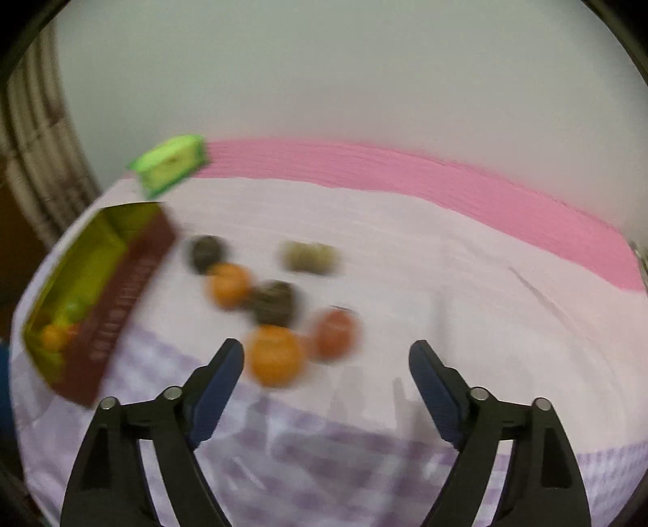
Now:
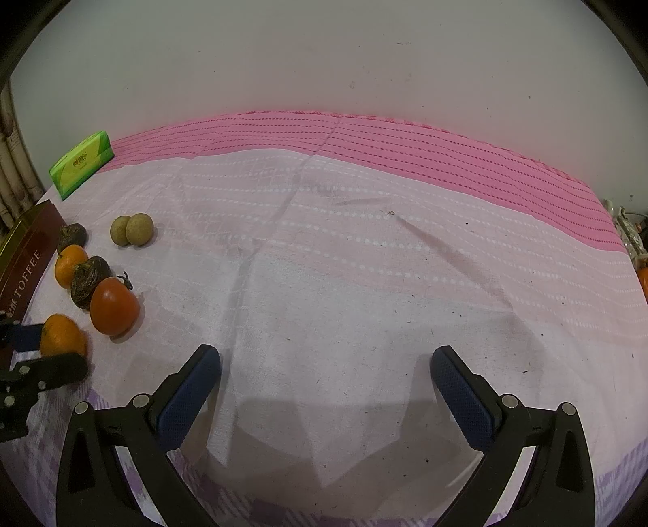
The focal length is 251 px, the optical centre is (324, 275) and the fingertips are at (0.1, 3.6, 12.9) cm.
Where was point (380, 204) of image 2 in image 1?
[504, 260]
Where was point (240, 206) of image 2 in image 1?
[406, 249]
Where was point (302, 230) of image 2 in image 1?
[465, 278]
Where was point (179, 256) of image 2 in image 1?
[373, 288]
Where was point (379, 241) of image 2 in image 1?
[509, 290]
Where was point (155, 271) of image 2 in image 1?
[353, 300]
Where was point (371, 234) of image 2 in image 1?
[504, 285]
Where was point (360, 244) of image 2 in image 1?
[500, 292]
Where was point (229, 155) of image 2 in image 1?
[374, 194]
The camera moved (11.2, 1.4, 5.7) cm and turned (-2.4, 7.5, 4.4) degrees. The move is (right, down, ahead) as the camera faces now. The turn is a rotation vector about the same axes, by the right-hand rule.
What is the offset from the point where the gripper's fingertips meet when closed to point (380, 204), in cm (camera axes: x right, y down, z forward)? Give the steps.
Same point in image 1: (504, 260)
Lens distortion: too large to triangulate
Depth ≈ 16.7 cm
Right of the camera ≈ 4.0 cm
Down from the camera ≈ -5.0 cm
Offset = (right, down, depth) − fingertips = (4.0, -5.0, 16.7) − (0.1, 3.6, 12.9) = (3.9, -8.6, 3.8) cm
Would the fingertips close on that exact spot? no
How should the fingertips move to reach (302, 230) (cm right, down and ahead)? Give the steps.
Same point in image 1: (465, 278)
Lens distortion: too large to triangulate
Depth ≈ 15.7 cm
Right of the camera = (x − centre x) × depth / focal length = (302 − 324) × 15.7 / 251 = -1.4 cm
Down from the camera = (y − centre y) × depth / focal length = (230 − 275) × 15.7 / 251 = -2.8 cm
Offset = (right, down, depth) − fingertips = (-1.4, -2.8, 15.7) − (0.1, 3.6, 12.9) = (-1.5, -6.4, 2.8) cm
Would the fingertips close on that exact spot? no
